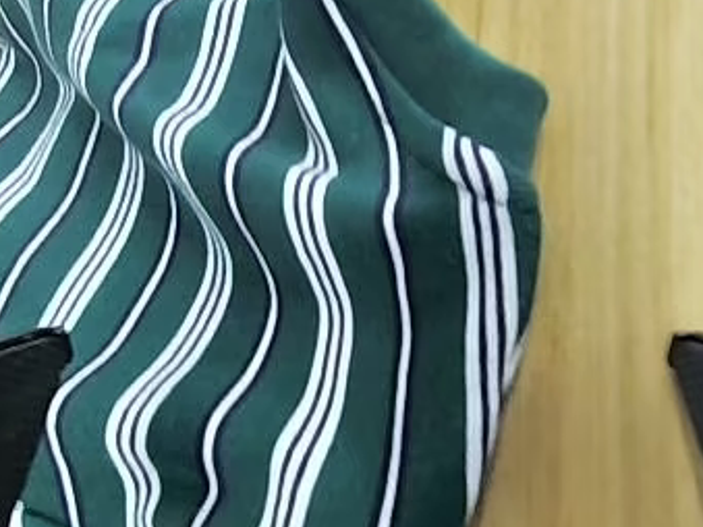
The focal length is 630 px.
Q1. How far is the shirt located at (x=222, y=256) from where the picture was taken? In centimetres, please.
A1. 14.5 centimetres

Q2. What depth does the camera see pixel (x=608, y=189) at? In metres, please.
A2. 0.107 metres

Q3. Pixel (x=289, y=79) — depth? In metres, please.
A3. 0.144 metres

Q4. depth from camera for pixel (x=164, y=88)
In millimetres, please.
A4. 168 millimetres

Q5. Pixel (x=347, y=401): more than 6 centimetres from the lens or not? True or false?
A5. true

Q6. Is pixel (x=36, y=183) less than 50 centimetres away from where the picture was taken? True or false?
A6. true

